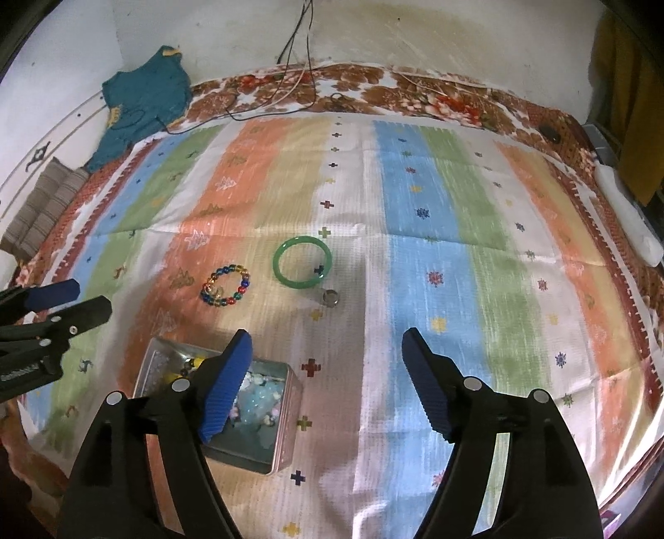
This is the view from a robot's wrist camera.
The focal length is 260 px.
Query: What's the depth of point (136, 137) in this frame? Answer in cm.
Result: Approx. 57.7 centimetres.
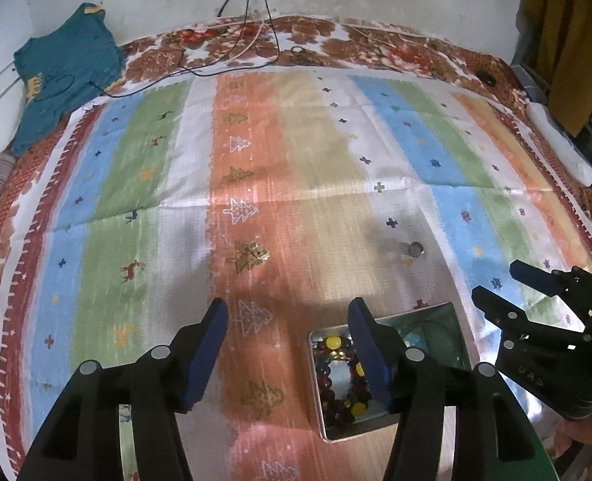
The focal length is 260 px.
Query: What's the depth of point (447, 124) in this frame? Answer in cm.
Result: Approx. 48.4 centimetres.
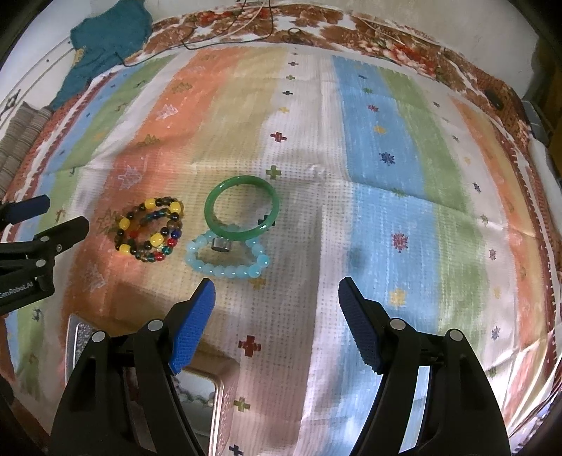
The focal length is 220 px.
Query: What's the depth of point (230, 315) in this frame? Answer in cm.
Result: Approx. 17.6 centimetres.
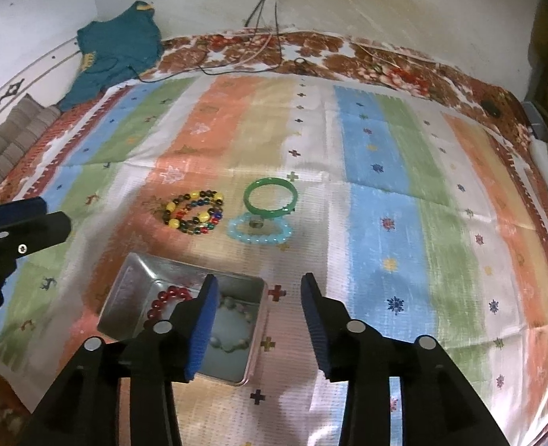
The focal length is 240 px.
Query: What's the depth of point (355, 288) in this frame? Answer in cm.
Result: Approx. 25.9 centimetres.
